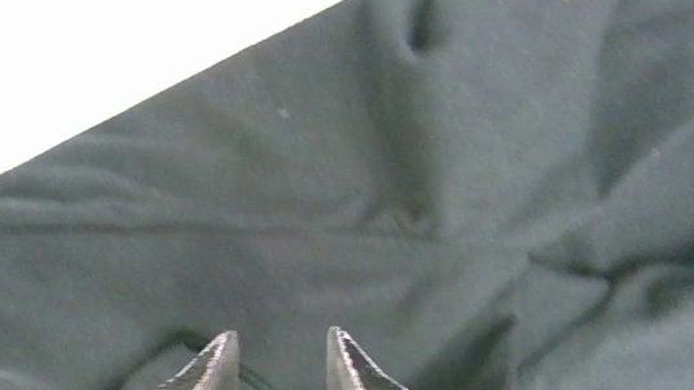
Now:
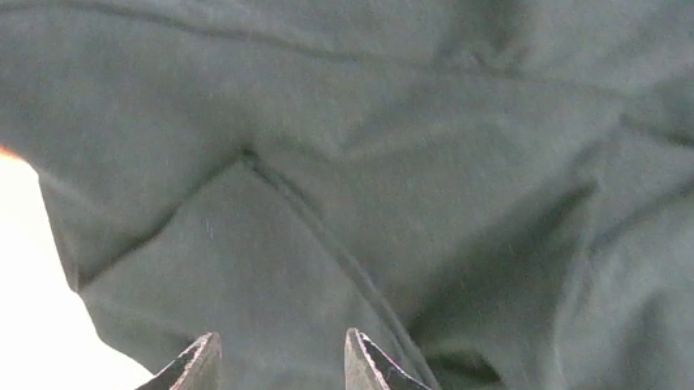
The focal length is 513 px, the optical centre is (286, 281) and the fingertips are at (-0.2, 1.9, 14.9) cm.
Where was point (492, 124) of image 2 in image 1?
[416, 279]
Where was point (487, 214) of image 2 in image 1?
[421, 354]
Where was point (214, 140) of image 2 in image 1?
[154, 323]
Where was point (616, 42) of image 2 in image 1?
[514, 207]
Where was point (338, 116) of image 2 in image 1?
[274, 287]
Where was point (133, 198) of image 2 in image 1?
[78, 377]
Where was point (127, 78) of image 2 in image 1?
[61, 282]
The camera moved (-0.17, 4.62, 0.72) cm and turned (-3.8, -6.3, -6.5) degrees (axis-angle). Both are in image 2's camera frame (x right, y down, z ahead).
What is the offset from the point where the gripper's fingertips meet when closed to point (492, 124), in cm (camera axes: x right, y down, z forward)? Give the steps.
Same point in image 1: (416, 279)
Lens distortion: small
Without the rotation = (416, 279) rotated by (3.8, 6.3, 6.5) degrees = (479, 263)
Disparity in y = 263 − 124 = 139 px
Pixels from centre = 263 − 281 = -18 px
Depth = (focal length × move down − pixels from centre × move ahead) ÷ disparity = (513 × 4.62 − (-18) × 0.72) ÷ 139 = (2370.06 − (-12.96)) ÷ 139 = 2383.02 ÷ 139 = 17.1 cm
Right of the camera = (x − centre x) × depth ÷ focal length = (492 − 286) × 17.1 ÷ 513 = 6.9 cm
Down from the camera = (y − centre y) × depth ÷ focal length = (124 − 281) × 17.1 ÷ 513 = -5.2 cm
Offset = (right, down, depth) − fingertips = (6.9, -5.2, 17.1) − (-0.2, 1.9, 14.9) = (7.1, -7.1, 2.2) cm
If I closed now, would that point be between the fingertips? no
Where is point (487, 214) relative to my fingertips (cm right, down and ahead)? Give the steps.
Same point in image 1: (421, 354)
Lens distortion: small
Without the rotation = (421, 354) rotated by (3.8, 6.3, 6.5) degrees = (474, 340)
Disparity in y = 340 − 214 = 126 px
Pixels from centre = 340 − 281 = 59 px
Depth = (focal length × move down − pixels from centre × move ahead) ÷ disparity = (513 × 4.62 − 59 × 0.72) ÷ 126 = (2370.06 − 42.48) ÷ 126 = 2327.58 ÷ 126 = 18.5 cm
Right of the camera = (x − centre x) × depth ÷ focal length = (487 − 286) × 18.5 ÷ 513 = 7.2 cm
Down from the camera = (y − centre y) × depth ÷ focal length = (214 − 281) × 18.5 ÷ 513 = -2.4 cm
Offset = (right, down, depth) − fingertips = (7.2, -2.4, 18.5) − (-0.2, 1.9, 14.9) = (7.4, -4.3, 3.6) cm
If I closed now, would that point be between the fingertips? no
